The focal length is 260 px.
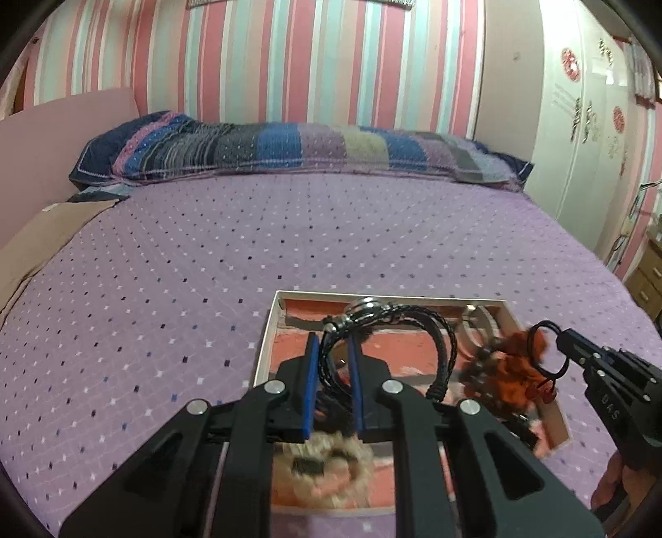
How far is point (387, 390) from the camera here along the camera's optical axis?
74 millimetres

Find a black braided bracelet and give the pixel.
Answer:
(430,331)

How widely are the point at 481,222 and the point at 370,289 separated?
0.495 metres

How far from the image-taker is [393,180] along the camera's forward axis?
0.871m

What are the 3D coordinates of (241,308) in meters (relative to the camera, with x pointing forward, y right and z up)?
(0.328, -0.122, -0.050)

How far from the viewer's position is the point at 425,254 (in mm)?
465

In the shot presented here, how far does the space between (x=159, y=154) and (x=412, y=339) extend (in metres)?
1.101

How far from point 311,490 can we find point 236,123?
1.661 m

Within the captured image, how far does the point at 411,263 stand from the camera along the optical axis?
0.437 metres

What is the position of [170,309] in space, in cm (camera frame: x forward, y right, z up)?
(31.3, -23.2, -5.4)

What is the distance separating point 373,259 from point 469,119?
1624mm

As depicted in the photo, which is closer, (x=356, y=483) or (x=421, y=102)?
(x=356, y=483)

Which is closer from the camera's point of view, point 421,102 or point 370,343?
point 370,343

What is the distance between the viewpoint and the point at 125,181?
2.501 ft

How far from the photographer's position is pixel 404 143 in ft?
3.014

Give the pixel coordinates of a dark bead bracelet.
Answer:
[480,360]

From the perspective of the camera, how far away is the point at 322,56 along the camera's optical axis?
1084 millimetres

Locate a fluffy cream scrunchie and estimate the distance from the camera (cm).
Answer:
(327,468), 16.3 cm

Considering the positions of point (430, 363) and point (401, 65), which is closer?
point (430, 363)

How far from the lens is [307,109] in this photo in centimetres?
128.9
